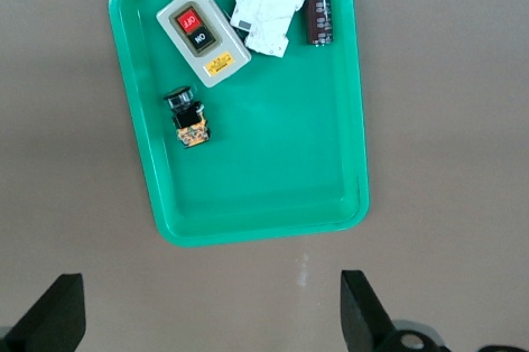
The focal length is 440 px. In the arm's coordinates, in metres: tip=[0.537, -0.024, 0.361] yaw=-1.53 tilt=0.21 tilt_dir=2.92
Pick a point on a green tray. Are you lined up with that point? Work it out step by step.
Green tray: at (281, 169)
Going straight down, the gripper lands at: (250, 80)
Offset right in the image ≈ 0.037 m
Offset up in the image ≈ -0.113 m
Image right, in the arm's axes = (cos(yaw), sin(yaw)) = (cos(-1.53), sin(-1.53)) = (0.041, -0.999)
Image up, in the arm's axes = (-sin(yaw), cos(yaw)) = (0.999, 0.041)
Move = offset right × image right + offset up × image up = 0.037 × (0.041, -0.999) + (-0.113) × (0.999, 0.041) = (-0.111, -0.042) m
Target = tip + move = (0.537, -0.024) + (-0.111, -0.042) = (0.426, -0.066) m
Distance to move = √((-0.111)² + (-0.042)²) = 0.119 m
Lined up (within 0.02 m)? 0.119 ≥ 0.02, so no
